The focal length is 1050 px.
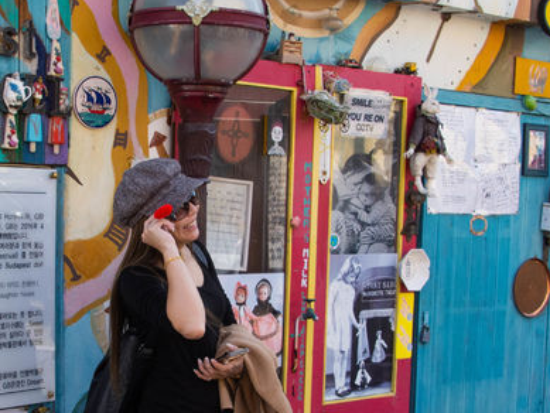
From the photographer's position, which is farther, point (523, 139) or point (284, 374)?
point (523, 139)

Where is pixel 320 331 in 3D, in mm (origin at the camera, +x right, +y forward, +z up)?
(224, 5277, -629)

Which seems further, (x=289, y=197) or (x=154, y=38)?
(x=289, y=197)

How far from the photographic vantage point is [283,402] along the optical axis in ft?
12.6

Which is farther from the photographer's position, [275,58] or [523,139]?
[523,139]

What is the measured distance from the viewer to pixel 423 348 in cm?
589

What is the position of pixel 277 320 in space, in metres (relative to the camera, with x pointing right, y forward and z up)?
(0.01, 5.05, -0.55)

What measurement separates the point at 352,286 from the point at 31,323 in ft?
6.25

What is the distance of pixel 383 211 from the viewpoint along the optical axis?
565 cm

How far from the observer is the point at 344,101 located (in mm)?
5273

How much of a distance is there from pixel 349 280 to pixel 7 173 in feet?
6.78

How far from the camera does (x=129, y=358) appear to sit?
381 cm

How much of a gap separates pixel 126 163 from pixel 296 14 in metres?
1.31

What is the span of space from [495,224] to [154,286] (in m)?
3.17

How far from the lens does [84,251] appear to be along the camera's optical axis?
437cm

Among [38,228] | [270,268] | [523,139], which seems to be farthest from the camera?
[523,139]

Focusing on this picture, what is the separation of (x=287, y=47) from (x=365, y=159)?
0.77 meters

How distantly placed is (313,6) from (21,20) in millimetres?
1705

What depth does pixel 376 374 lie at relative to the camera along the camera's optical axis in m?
5.58

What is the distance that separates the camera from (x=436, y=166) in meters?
5.81

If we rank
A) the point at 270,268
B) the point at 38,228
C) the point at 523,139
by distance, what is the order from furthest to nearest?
the point at 523,139 → the point at 270,268 → the point at 38,228

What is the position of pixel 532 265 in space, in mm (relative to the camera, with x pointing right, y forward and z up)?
(1552, 6577, -366)

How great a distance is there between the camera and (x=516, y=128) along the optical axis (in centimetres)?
647
